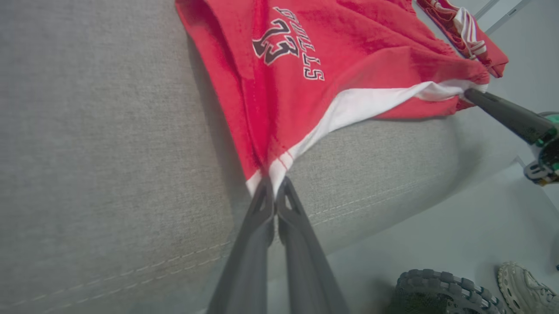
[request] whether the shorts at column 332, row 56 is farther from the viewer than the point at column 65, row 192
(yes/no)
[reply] Yes
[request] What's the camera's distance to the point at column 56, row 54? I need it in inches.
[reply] 3.8 inches or so.
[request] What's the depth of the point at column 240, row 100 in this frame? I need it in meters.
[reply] I'd say 0.121 meters.
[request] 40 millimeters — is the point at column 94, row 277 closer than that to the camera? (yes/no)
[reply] No
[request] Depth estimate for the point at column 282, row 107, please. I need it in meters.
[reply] Estimated at 0.116 meters.
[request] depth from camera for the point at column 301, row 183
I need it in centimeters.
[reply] Approximately 13.5 centimeters.
